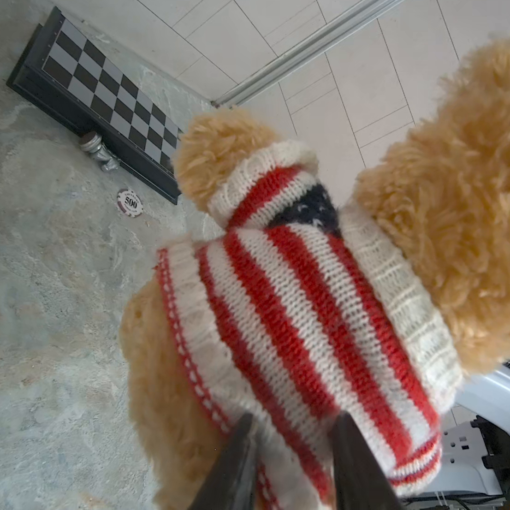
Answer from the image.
my fingertips and the red-and-white striped knit sweater at <299, 301>: how far apart?
Answer:
approx. 37 mm
To grab the poker chip at <130, 202>, do I steer left or right?
Answer:
left
Would moving the gripper 680 mm in its pointing direction leave it still before the poker chip at <130, 202>?
Answer:
no
